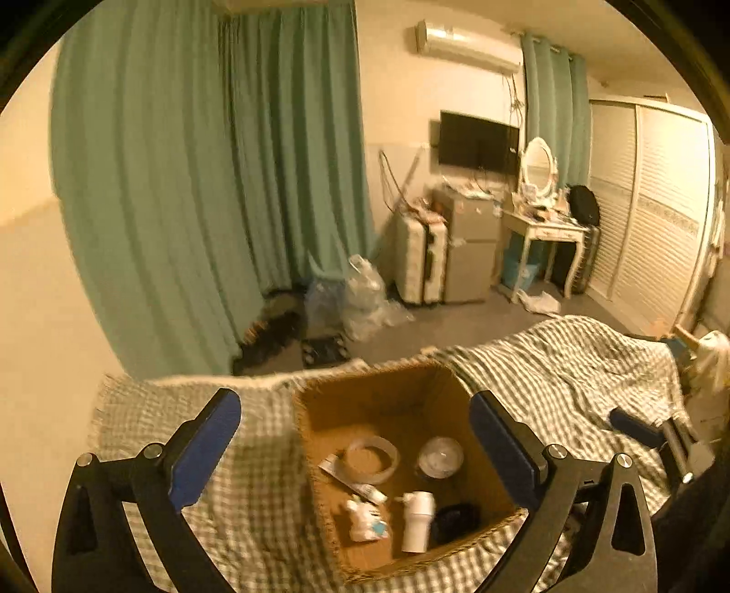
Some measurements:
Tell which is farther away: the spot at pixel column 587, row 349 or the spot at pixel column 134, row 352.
That's the spot at pixel column 134, row 352.
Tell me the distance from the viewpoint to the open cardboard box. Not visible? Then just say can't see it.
45.3 cm or so.
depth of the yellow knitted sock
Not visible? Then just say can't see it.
can't see it
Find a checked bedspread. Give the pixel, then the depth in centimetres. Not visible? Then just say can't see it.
column 548, row 365, 53.9 cm
